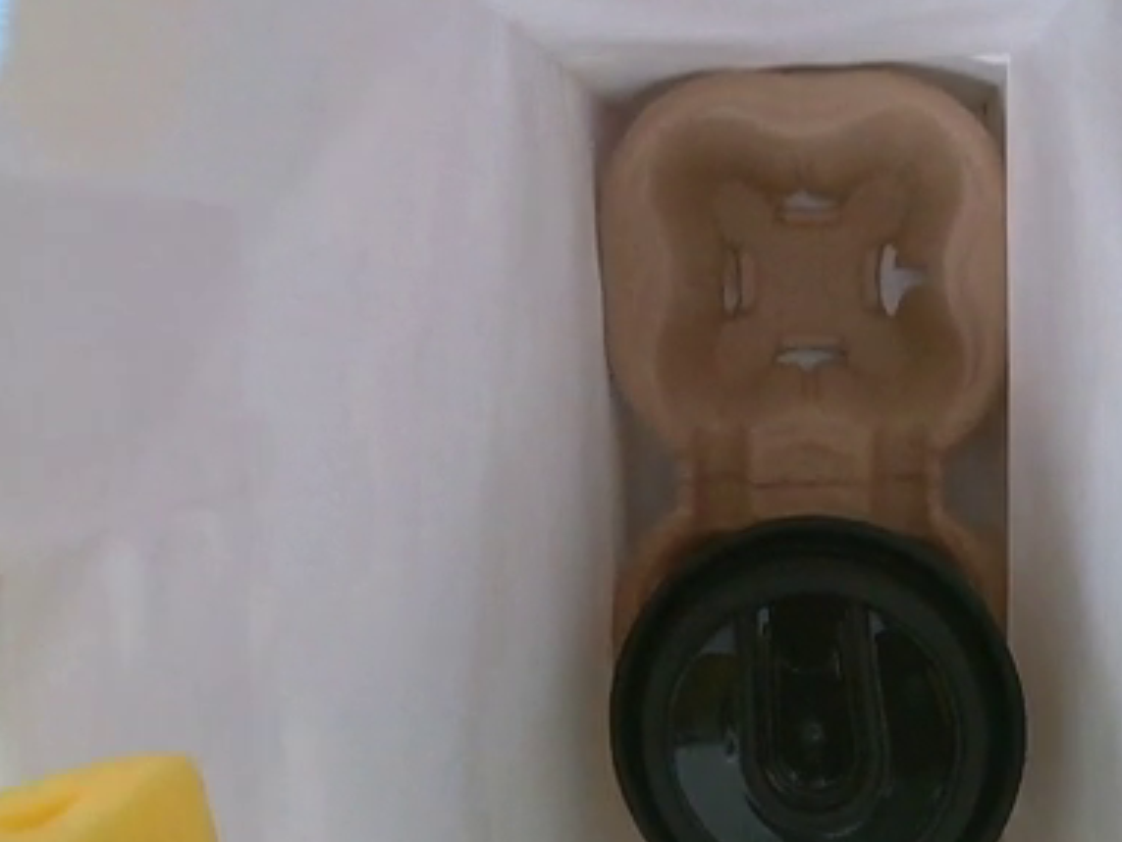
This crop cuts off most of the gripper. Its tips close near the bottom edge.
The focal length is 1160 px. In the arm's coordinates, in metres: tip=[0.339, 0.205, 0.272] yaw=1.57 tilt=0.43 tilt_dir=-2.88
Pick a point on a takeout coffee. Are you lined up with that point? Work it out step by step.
Takeout coffee: at (817, 728)
Going straight down, the gripper lands at: (806, 509)
Error right in the image ≈ 0.002 m
Error up in the image ≈ -0.046 m
Image right, in the arm's axes = (cos(yaw), sin(yaw)) = (cos(1.57), sin(1.57)) = (0.001, 1.000)
Image up, in the arm's axes = (-sin(yaw), cos(yaw)) = (-1.000, 0.001)
Move = error right · image right + error up · image up = 0.002 · (0.001, 1.000) + (-0.046) · (-1.000, 0.001) = (0.046, 0.002) m
Goal = tip + move = (0.339, 0.205) + (0.046, 0.002) = (0.385, 0.207) m
Distance to move = √(0.046² + 0.002²) = 0.046 m
Lined up (within 0.02 m)? 0.046 ≥ 0.02, so no
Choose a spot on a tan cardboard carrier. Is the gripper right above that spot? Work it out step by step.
Tan cardboard carrier: at (799, 266)
Going straight down, the gripper lands at: (806, 509)
Error right in the image ≈ -0.006 m
Error up in the image ≈ 0.058 m
Image right, in the arm's axes = (cos(yaw), sin(yaw)) = (cos(1.57), sin(1.57)) = (0.001, 1.000)
Image up, in the arm's axes = (-sin(yaw), cos(yaw)) = (-1.000, 0.001)
Move = error right · image right + error up · image up = -0.006 · (0.001, 1.000) + 0.058 · (-1.000, 0.001) = (-0.058, -0.006) m
Goal = tip + move = (0.339, 0.205) + (-0.058, -0.006) = (0.281, 0.199) m
Distance to move = √((-0.058)² + (-0.006)²) = 0.058 m
Lined up (within 0.02 m)? 0.058 ≥ 0.02, so no
